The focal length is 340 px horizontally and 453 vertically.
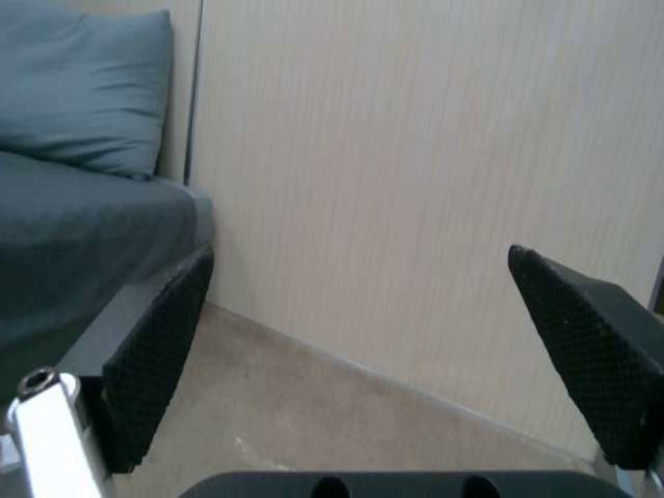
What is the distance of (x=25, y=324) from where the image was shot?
580 millimetres

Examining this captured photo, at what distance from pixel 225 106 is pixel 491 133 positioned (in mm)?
770

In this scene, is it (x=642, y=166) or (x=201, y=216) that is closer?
(x=642, y=166)

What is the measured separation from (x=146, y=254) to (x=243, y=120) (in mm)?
420

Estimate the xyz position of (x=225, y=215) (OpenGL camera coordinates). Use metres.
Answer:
(-0.354, 0.087, -1.110)

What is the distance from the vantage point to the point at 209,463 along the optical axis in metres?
0.631

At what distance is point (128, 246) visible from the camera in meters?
0.761

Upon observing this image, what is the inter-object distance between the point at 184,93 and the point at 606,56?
1.145m

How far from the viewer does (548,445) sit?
0.903m

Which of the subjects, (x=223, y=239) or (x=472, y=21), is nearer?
(x=472, y=21)

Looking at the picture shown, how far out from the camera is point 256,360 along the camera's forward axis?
948 mm

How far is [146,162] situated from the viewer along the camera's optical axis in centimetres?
98.6

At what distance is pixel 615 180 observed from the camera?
0.769 m

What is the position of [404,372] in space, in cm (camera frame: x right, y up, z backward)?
(21.1, -27.0, -99.8)

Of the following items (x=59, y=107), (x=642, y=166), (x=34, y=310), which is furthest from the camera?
(x=59, y=107)

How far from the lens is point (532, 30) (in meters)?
0.776

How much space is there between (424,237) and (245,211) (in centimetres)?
55.9

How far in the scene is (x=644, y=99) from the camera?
0.732 metres

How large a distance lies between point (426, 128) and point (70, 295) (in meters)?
0.843

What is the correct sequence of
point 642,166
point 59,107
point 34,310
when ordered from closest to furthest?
point 34,310, point 642,166, point 59,107

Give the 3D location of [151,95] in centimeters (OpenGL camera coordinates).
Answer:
(-55.2, 35.7, -102.4)

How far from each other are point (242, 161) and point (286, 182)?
0.524 ft

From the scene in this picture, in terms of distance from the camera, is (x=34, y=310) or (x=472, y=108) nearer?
(x=34, y=310)
